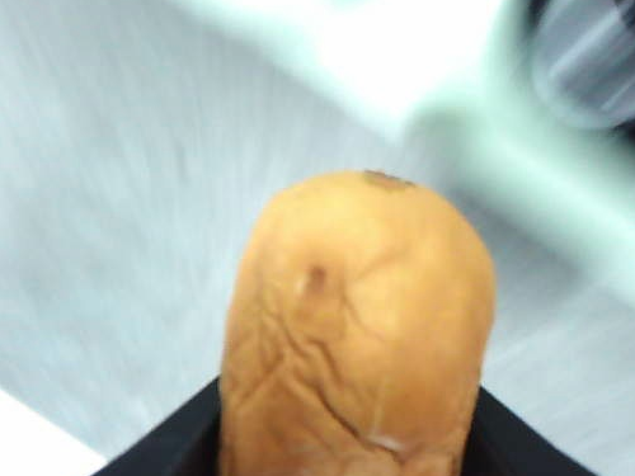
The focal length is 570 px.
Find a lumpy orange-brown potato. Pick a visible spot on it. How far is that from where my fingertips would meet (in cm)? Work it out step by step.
Where the fingertips would meet: at (338, 384), depth ≈ 12.3 cm
Lumpy orange-brown potato: at (362, 311), depth ≈ 8.6 cm
Forward = object depth − fingertip depth = 8.6 − 12.3 = -3.7 cm
Right of the fingertips ≈ 0.3 cm
Down from the fingertips ≈ -2.0 cm
Distance = √(forward² + right² + down²) = √((-3.7)² + 0.3² + (-2.0)²) = 4.2 cm
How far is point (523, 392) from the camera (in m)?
0.220
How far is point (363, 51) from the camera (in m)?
0.196
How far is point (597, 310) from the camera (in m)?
0.206
